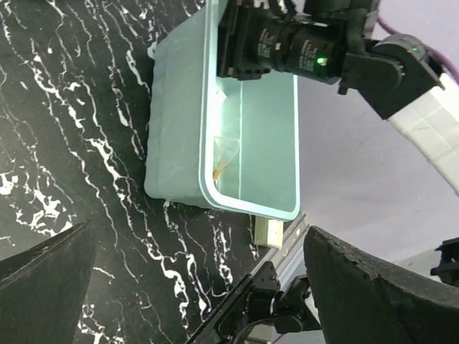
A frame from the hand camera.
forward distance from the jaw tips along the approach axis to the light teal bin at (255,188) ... 28.4 cm
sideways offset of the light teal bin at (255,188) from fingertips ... Right: 8.9 cm
